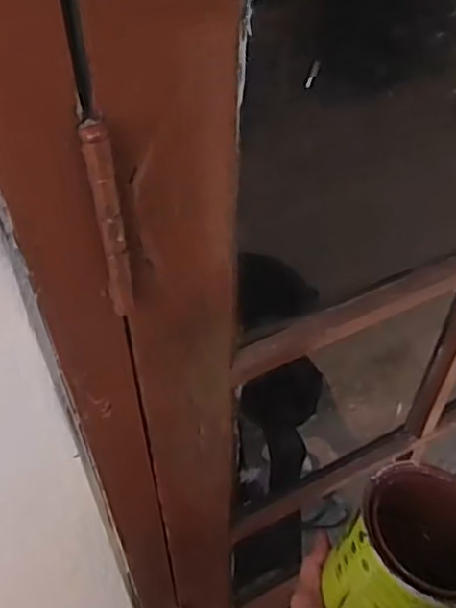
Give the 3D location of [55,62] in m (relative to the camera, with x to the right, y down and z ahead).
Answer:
(-0.061, -0.085, 0.215)

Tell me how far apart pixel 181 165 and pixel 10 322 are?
0.108m

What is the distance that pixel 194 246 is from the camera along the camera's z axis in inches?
12.73

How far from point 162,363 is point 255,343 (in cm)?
7.7

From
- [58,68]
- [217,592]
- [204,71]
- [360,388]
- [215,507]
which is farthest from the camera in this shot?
[360,388]

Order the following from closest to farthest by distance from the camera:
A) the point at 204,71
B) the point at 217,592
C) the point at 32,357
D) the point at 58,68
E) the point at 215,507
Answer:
the point at 58,68, the point at 204,71, the point at 32,357, the point at 215,507, the point at 217,592

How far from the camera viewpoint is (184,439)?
1.502 feet

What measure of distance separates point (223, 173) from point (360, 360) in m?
2.154

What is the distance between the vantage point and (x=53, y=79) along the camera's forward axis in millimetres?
218

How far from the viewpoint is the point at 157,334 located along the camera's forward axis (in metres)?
0.358

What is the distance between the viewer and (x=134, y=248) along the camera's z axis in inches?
11.44

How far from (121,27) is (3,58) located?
4.3 cm

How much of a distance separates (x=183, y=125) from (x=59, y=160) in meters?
0.058

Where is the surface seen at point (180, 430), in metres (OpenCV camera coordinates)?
(-0.033, 0.088, 0.446)

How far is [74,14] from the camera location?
207mm

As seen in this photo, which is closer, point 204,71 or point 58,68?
point 58,68

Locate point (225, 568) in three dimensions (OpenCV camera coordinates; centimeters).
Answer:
(-0.4, 28.5, 70.2)

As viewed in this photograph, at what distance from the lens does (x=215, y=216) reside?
319 mm

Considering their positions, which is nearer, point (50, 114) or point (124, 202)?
point (50, 114)

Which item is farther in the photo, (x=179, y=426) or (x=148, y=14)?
(x=179, y=426)

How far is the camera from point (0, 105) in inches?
8.50

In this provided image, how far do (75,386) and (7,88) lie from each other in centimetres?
18.3

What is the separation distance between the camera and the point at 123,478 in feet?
1.491
